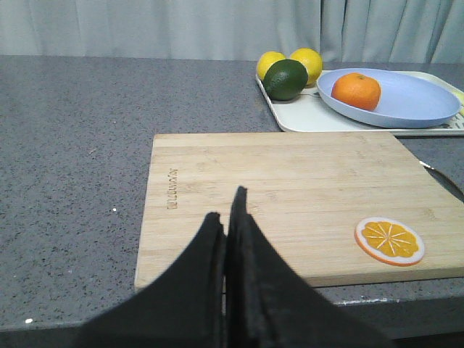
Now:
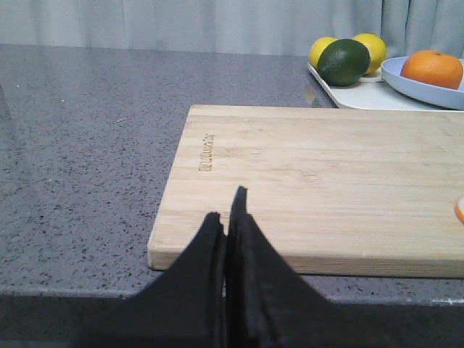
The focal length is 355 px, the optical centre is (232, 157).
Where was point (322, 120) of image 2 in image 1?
[265, 147]
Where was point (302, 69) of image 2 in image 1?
[251, 78]
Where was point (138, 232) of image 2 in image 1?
[124, 267]
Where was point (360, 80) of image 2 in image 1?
[301, 92]
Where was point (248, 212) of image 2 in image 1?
hidden
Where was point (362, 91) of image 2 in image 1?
[301, 107]
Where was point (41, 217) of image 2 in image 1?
[43, 259]
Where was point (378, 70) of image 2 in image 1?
[316, 82]
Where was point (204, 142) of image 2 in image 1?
[169, 178]
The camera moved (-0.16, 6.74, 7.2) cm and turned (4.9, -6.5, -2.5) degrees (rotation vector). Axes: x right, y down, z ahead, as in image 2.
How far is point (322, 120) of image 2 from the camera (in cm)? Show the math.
Same point in image 1: (265, 147)
Lens distortion: small
Without the rotation = (265, 147) rotated by (-4.9, 6.5, 2.5) degrees = (306, 180)
Shift in y = 180 - 120 = 60 px
Pixels from centre = 180 - 157 = 23 px
Depth = (focal length · move down - pixels from centre · move ahead) / shift = (355 · 6.74 - 23 · 7.2) / 60 = (2392.7 - 165.6) / 60 = 2227.1 / 60 = 37.1 cm
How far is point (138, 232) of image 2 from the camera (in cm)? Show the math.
Same point in image 1: (124, 267)
Lens distortion: small
Without the rotation = (124, 267) rotated by (-4.9, 6.5, 2.5) degrees = (159, 294)
Shift in y = 294 - 232 = 62 px
Pixels from centre = 294 - 157 = 137 px
Depth = (focal length · move down - pixels from centre · move ahead) / shift = (355 · 6.74 - 137 · 7.2) / 62 = (2392.7 - 986.4) / 62 = 1406.3 / 62 = 22.7 cm
